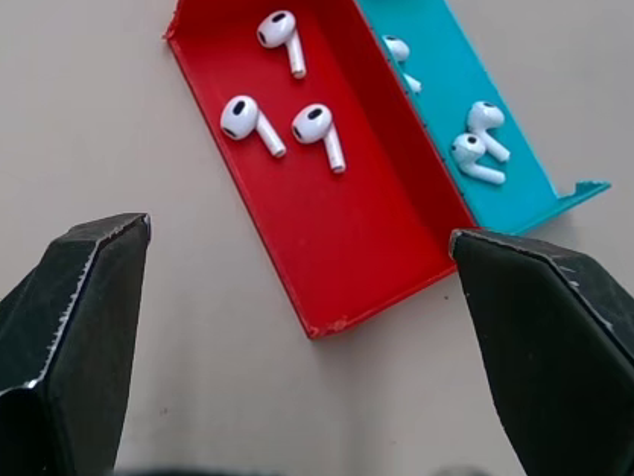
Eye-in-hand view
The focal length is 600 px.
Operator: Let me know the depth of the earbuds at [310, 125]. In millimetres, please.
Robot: That's 256 millimetres.
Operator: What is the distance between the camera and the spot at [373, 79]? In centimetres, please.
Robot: Around 26.7 centimetres.
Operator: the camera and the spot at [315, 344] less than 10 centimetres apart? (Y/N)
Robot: N
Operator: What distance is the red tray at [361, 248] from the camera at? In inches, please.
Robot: 10.3 inches, roughly.
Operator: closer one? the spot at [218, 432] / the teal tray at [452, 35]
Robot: The spot at [218, 432], I think.
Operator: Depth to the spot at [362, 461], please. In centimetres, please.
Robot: 23.8 centimetres from the camera.
